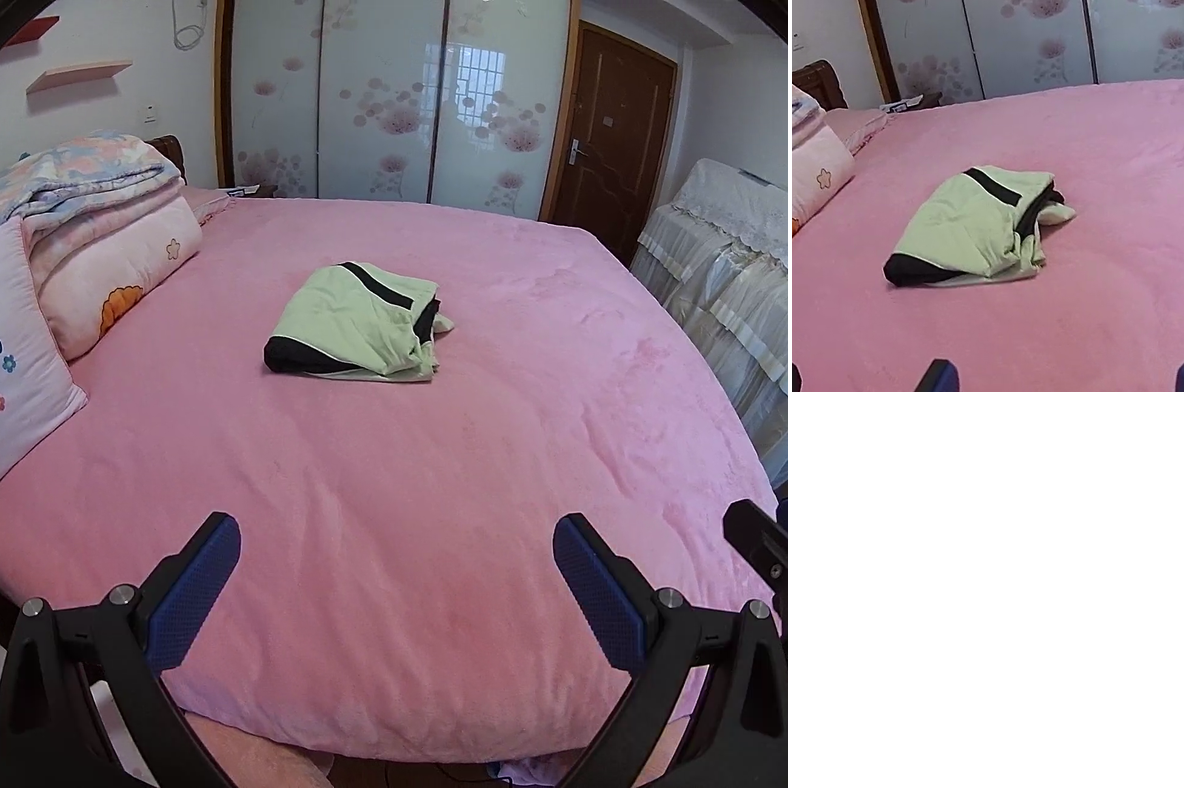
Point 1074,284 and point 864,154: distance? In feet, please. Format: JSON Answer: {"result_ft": 3.9}
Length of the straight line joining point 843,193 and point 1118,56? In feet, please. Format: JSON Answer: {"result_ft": 5.6}
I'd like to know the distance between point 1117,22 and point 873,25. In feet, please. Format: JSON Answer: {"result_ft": 5.1}
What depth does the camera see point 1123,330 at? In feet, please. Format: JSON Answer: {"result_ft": 1.5}
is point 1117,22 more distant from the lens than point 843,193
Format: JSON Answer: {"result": true}
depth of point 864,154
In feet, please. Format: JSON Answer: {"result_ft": 5.0}
